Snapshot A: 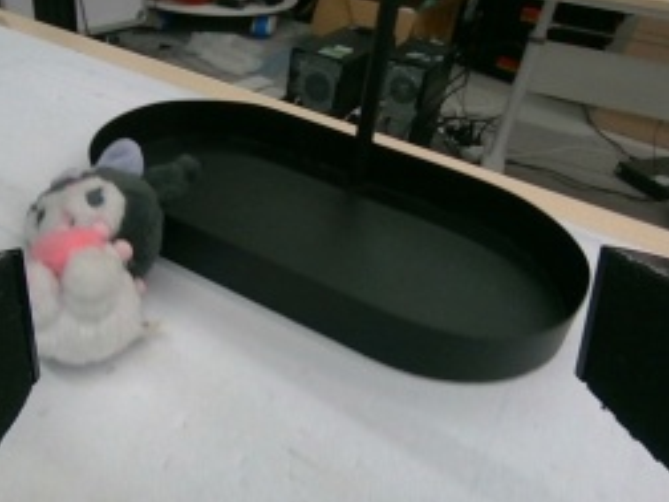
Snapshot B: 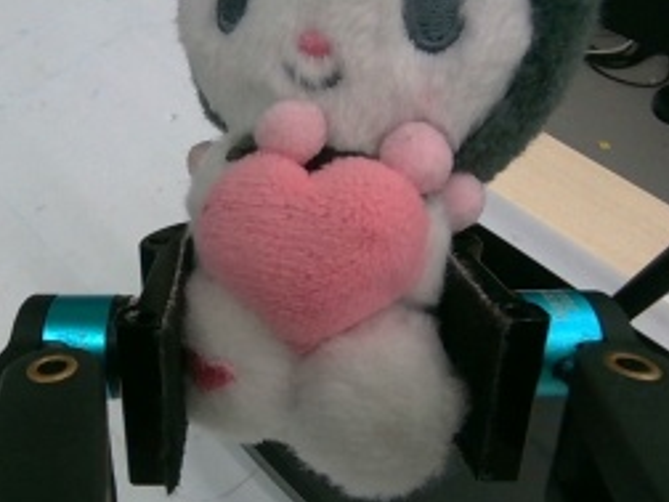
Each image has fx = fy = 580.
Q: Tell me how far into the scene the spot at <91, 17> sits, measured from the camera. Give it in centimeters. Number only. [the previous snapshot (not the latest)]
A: 223.6
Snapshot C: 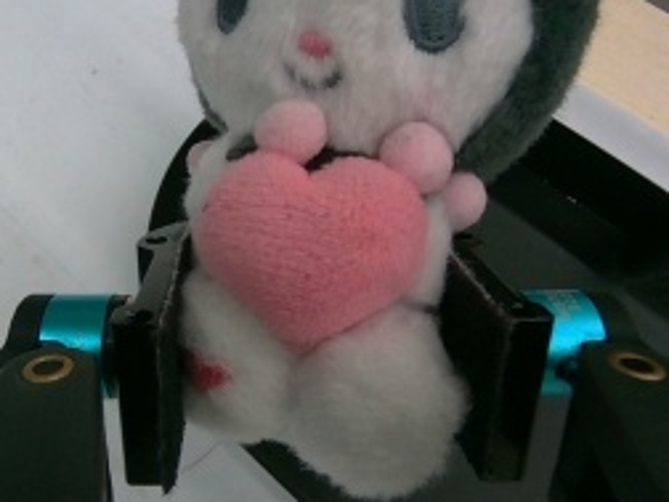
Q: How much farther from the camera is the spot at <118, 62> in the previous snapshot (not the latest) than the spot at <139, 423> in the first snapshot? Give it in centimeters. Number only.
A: 16.2
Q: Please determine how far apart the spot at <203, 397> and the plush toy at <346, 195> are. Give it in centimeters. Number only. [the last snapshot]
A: 3.6
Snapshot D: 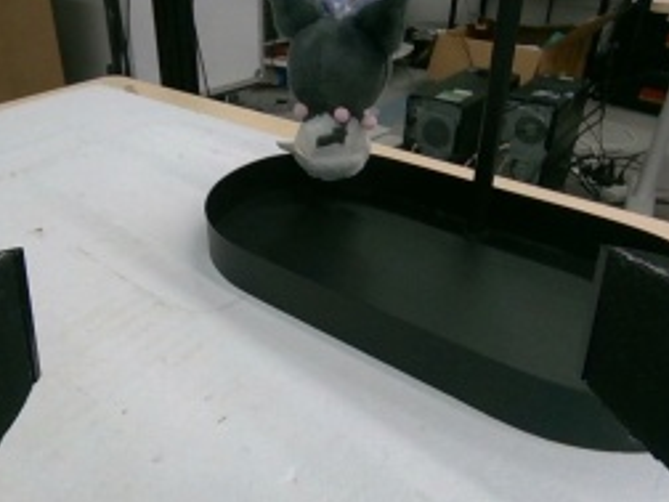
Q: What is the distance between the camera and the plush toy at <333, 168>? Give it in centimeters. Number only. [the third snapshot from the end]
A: 7.6
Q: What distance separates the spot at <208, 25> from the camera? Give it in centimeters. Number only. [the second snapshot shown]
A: 8.0
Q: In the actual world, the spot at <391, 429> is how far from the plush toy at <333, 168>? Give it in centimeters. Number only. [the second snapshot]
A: 3.5
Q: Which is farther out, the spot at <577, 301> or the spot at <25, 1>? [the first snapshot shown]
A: spot at <25, 1>
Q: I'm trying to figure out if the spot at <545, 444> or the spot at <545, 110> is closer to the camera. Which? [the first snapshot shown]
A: spot at <545, 444>
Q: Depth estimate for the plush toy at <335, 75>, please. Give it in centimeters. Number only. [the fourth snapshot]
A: 34.6
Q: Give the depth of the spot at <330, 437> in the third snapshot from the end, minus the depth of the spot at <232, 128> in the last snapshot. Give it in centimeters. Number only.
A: -48.4
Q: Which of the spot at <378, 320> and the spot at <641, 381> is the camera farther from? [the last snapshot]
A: spot at <378, 320>
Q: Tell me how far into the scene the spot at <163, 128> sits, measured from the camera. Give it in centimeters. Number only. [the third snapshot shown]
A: 23.6
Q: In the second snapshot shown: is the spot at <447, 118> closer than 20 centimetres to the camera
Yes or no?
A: yes
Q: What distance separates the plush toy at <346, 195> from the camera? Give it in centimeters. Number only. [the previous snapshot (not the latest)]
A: 7.4
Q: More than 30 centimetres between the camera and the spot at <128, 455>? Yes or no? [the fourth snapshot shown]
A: no
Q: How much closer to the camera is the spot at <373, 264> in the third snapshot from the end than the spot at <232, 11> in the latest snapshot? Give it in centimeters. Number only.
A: 230.2
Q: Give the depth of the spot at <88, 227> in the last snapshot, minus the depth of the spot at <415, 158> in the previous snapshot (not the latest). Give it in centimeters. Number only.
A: 30.7
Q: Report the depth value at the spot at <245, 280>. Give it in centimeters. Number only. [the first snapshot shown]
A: 28.6
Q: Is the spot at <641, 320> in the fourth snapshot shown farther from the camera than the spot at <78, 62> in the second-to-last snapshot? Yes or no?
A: no
